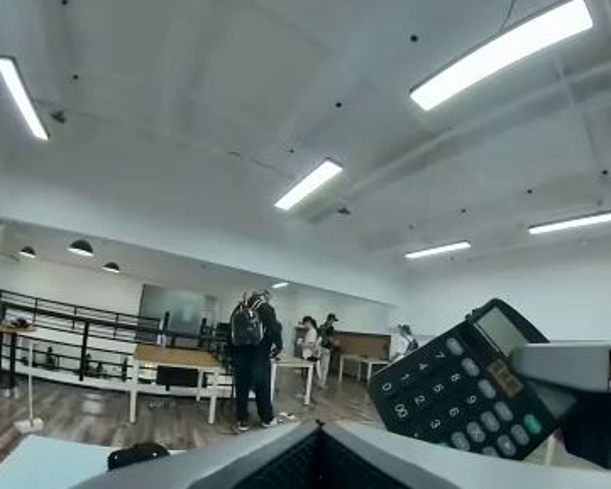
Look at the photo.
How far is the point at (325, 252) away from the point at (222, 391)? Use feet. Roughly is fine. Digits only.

10

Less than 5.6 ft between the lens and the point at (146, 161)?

no

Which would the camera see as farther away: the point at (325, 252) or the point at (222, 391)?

point at (325, 252)

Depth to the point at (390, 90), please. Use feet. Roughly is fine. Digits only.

8

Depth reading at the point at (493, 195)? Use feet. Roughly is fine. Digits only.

10

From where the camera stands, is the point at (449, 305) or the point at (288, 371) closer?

point at (449, 305)

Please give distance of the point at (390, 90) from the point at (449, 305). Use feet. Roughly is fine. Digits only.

13

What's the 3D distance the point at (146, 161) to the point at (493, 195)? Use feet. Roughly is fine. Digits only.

17

